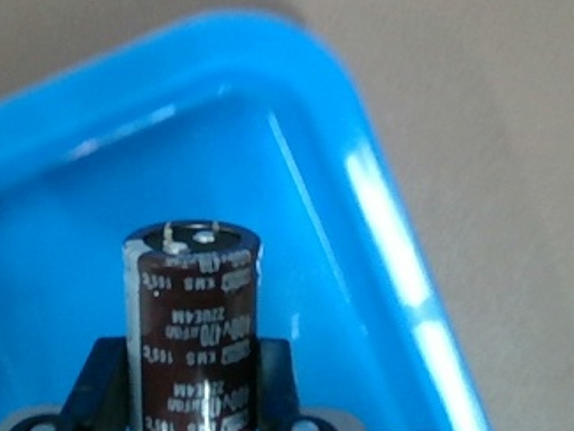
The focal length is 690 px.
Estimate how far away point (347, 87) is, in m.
0.180
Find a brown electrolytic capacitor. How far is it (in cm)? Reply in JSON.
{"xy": [189, 338], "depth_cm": 14.0}
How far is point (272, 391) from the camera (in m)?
0.135
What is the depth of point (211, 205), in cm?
21.7
